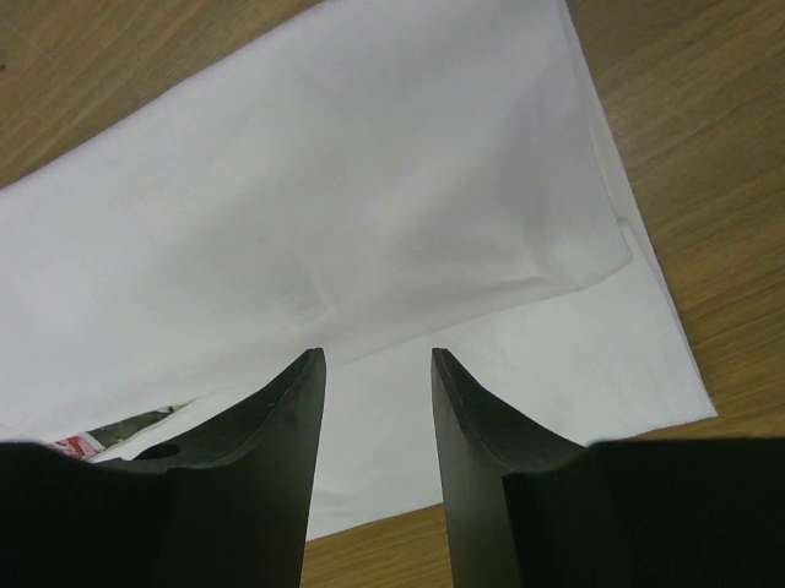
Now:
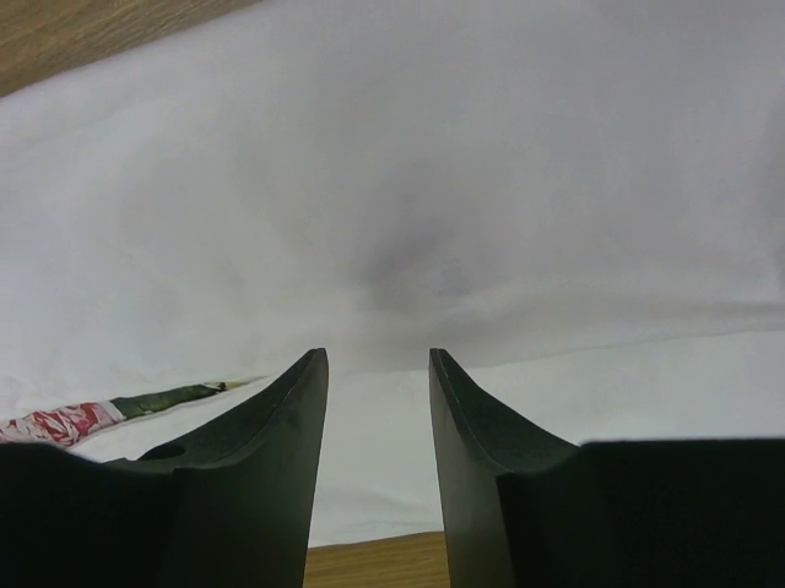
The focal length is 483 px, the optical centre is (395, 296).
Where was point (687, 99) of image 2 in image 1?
[427, 126]
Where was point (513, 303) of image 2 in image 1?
[363, 303]
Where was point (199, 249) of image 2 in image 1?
[122, 301]
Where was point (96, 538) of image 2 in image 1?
on the gripper
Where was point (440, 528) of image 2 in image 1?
[385, 515]
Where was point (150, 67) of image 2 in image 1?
[56, 178]
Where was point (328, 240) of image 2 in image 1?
[210, 278]
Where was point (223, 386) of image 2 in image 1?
[171, 409]
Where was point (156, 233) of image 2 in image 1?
[90, 294]
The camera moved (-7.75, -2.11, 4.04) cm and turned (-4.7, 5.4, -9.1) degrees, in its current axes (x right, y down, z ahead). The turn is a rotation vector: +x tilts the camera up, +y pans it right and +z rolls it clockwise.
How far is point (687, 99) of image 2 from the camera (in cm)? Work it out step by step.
In image 1: (427, 126)
Lens distortion: small
With the camera's turn undone = (427, 126) rotated by (4.7, -5.4, 9.1) degrees = (412, 85)
Parallax in x = 412 - 687 = -275 px
Pixels from centre = 412 - 395 = 17 px
Depth = (focal length · move right - pixels from centre · move ahead) / parallax = (483 · (-7.75) - 17 · 4.04) / (-275) = (-3743.25 - 68.68) / (-275) = -3811.93 / (-275) = 13.9 cm
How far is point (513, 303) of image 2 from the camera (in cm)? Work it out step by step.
In image 1: (363, 303)
Lens distortion: small
With the camera's turn undone = (363, 303) rotated by (4.7, -5.4, 9.1) degrees = (319, 254)
Parallax in x = 319 - 513 = -194 px
Pixels from centre = 319 - 395 = -76 px
Depth = (focal length · move right - pixels from centre · move ahead) / parallax = (483 · (-7.75) - (-76) · 4.04) / (-194) = (-3743.25 - (-307.04)) / (-194) = -3436.21 / (-194) = 17.7 cm
